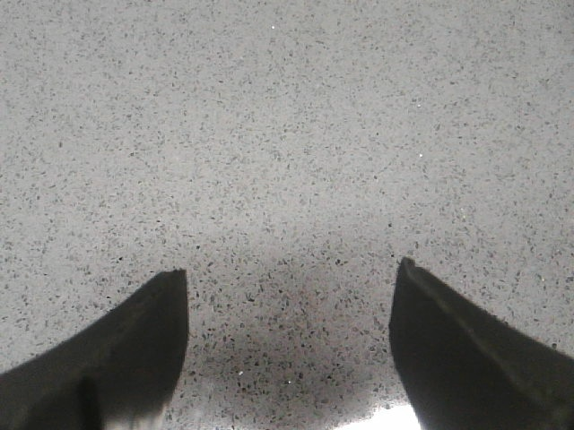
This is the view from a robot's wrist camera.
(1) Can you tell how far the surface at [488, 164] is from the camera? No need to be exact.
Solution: I'd say 29 centimeters.
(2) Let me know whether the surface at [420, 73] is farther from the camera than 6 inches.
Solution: yes
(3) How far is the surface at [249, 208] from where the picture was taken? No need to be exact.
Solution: Roughly 28 centimeters.
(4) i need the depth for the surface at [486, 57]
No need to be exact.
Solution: 32 centimeters.
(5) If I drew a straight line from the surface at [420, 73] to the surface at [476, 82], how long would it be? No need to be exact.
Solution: Best guess: 4 centimeters.
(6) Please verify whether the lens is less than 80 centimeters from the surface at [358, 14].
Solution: yes
